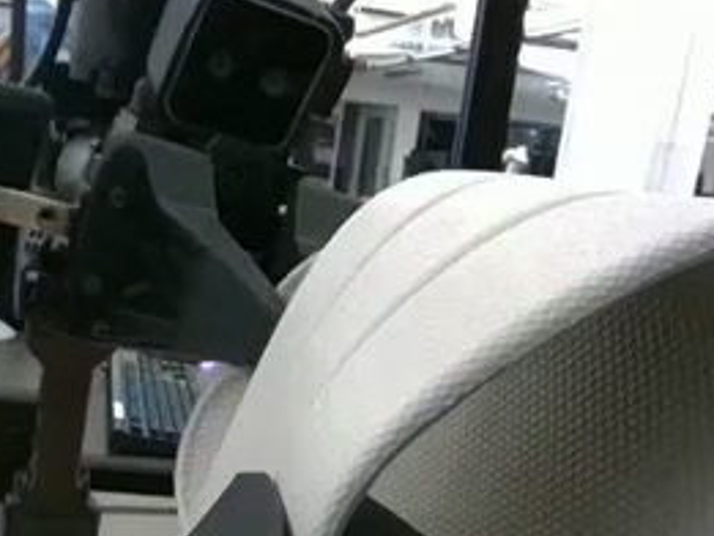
what is distance of the spot at [124, 345] to the camera
Reply in plain English.
It's about 0.221 metres away.
Which object, the spot at [42, 140] or the spot at [553, 198], has more distance to the camera? Reply in plain English.
Farther: the spot at [42, 140]
Work out how far the spot at [296, 449] is from the camera's viewpoint. Reply in plain English.
It's roughly 0.102 metres from the lens.
how far away is the spot at [4, 192] from the camera in this shot
Reply in plain English.
About 0.214 metres.
In the actual world, the spot at [296, 449] is how far from the spot at [42, 140]? Reply in plain English.
Approximately 0.156 metres.
